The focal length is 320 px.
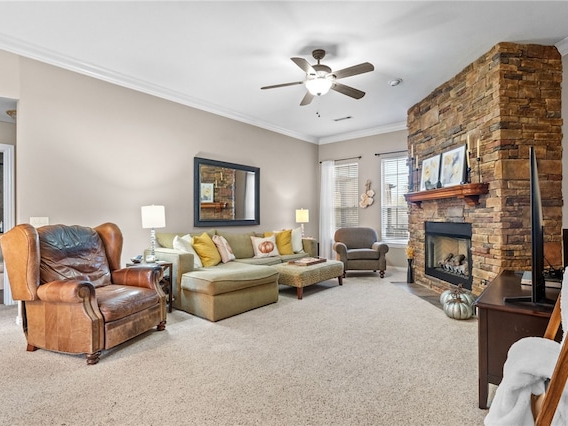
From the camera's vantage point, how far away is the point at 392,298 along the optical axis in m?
4.05

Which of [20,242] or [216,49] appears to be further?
[216,49]

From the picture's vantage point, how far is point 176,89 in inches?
177

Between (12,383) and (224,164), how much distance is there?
3.79 m

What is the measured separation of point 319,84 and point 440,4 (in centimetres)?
123

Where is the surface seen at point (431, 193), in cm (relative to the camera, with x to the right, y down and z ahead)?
(199, -26, 415)

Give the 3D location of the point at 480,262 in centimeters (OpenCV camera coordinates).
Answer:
(221, 56, 345)

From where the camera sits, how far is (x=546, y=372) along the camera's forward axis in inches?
39.9

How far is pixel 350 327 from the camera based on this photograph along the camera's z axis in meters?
3.05

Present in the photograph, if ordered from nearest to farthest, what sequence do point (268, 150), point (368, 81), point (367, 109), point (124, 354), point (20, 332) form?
point (124, 354)
point (20, 332)
point (368, 81)
point (367, 109)
point (268, 150)

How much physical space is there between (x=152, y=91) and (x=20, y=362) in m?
3.40

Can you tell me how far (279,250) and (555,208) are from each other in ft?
12.3

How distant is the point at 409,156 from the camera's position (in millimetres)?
5140

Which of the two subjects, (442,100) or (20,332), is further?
(442,100)

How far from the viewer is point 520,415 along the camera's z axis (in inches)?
39.2

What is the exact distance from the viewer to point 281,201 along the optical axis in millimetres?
6462

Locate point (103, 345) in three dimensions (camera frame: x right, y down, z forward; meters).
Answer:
(-1.38, 1.01, 2.49)

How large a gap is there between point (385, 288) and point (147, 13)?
4.29 m

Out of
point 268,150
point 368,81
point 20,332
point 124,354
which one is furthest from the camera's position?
point 268,150

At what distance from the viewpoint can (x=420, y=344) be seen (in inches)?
102

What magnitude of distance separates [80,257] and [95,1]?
2.22 metres

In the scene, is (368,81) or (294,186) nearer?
(368,81)

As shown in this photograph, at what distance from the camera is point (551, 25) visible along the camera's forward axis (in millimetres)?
2835
